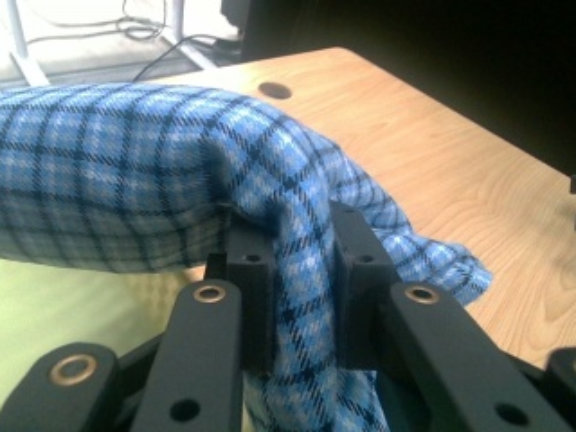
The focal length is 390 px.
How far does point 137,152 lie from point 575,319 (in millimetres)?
425

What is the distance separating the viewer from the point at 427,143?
1.818ft

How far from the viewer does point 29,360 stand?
23.2cm

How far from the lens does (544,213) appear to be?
49.6cm

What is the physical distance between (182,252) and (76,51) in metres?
2.16

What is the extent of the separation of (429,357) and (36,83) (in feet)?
6.30

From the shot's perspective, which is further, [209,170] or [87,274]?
[87,274]

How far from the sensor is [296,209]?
8.4 centimetres

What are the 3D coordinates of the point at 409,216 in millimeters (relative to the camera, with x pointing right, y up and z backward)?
(128, -1, -427)

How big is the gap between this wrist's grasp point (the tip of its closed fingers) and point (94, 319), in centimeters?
20.8

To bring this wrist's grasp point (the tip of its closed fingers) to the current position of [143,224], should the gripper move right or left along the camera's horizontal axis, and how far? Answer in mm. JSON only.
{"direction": "left", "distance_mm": 37}

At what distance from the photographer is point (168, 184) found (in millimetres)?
91

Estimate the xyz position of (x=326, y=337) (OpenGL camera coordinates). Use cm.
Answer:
(0.8, -2.5, -8.2)

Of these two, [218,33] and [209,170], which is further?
[218,33]

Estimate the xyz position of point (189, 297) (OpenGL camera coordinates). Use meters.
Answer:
(-0.018, -0.015, -0.069)

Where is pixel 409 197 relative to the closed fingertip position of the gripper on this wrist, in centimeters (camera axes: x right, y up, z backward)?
(13.6, 2.9, -34.0)

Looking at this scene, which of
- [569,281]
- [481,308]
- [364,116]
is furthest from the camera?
[364,116]

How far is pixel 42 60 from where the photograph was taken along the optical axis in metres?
1.71

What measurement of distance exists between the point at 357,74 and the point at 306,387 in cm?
66.3

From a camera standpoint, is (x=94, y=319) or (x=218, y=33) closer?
(x=94, y=319)

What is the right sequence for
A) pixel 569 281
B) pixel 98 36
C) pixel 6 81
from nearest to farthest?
pixel 569 281 → pixel 6 81 → pixel 98 36

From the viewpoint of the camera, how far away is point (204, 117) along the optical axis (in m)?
0.09

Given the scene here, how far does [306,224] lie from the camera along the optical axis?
0.08m

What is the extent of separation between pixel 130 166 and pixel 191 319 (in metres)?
0.04

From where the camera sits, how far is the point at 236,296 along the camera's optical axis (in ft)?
0.23

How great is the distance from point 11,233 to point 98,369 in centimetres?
6.8

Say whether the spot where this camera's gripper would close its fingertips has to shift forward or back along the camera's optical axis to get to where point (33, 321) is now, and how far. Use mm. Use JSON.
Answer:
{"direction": "forward", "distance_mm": 134}
